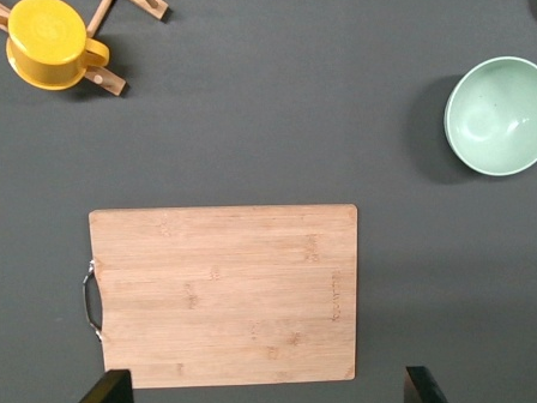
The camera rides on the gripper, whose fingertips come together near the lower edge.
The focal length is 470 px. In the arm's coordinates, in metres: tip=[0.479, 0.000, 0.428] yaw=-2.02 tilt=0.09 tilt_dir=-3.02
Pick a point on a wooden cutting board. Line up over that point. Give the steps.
Wooden cutting board: at (225, 295)
Where the gripper would land: (274, 216)
Error right in the image ≈ -0.065 m
Error up in the image ≈ -0.102 m
Image right, in the arm's axes = (cos(yaw), sin(yaw)) = (cos(-2.02), sin(-2.02)) = (-0.434, -0.901)
Image up, in the arm's axes = (-sin(yaw), cos(yaw)) = (0.901, -0.434)
Move = error right · image right + error up · image up = -0.065 · (-0.434, -0.901) + (-0.102) · (0.901, -0.434) = (-0.064, 0.103) m
New position = tip + move = (0.479, 0.000) + (-0.064, 0.103) = (0.415, 0.103) m
Length of the move = √((-0.064)² + 0.103²) = 0.121 m
Lined up already (within 0.02 m)? 0.121 ≥ 0.02, so no
